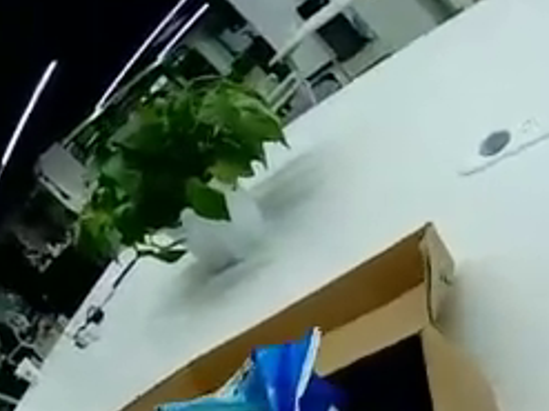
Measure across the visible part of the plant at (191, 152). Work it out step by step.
Physical size ≈ 35.0 cm
Edge pixels: (94, 250), (253, 91)
Apparent size = sqrt((253 - 94)^2 + (250 - 91)^2) = 225 px
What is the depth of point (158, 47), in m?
5.613
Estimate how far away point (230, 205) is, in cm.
73.9
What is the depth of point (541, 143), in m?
0.395
